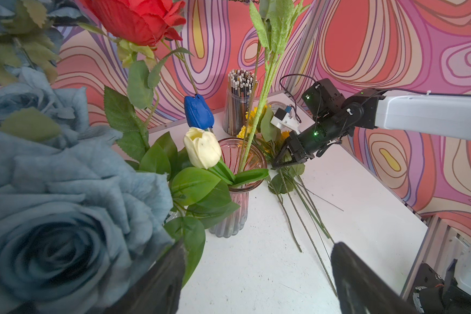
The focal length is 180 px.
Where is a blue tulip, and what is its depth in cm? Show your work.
Location: (199, 115)
Edge pixels: (185, 115), (210, 109)
Apparent size = √((210 - 185)² + (115 - 109)²) = 26 px
Real size ≈ 3.0 cm
Distance = focal length × real size / apparent size = 180 × 3.0 / 26 = 20.8 cm
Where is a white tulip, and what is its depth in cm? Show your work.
Location: (201, 144)
Edge pixels: (187, 152), (217, 141)
Apparent size = √((217 - 187)² + (152 - 141)²) = 32 px
Real size ≈ 3.0 cm
Distance = focal length × real size / apparent size = 180 × 3.0 / 32 = 16.9 cm
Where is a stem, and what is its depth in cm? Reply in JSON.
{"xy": [291, 201], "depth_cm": 50.9}
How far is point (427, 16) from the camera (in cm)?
47.8
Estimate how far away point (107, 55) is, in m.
0.401
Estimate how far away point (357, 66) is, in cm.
64.7
